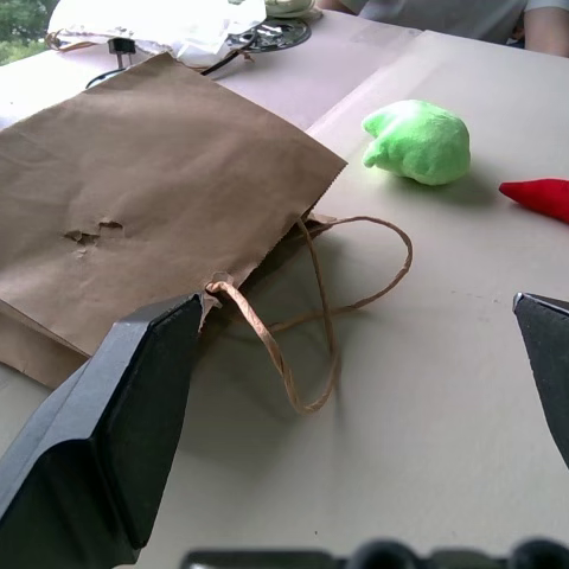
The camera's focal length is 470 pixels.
Dragging the lime-green plush at <421, 142> to the right in the image: away from the centre or toward the centre? away from the centre
For the shortest reach from an image edge to the lime-green plush at <421, 142>, should the arm enter from the left or right edge? right
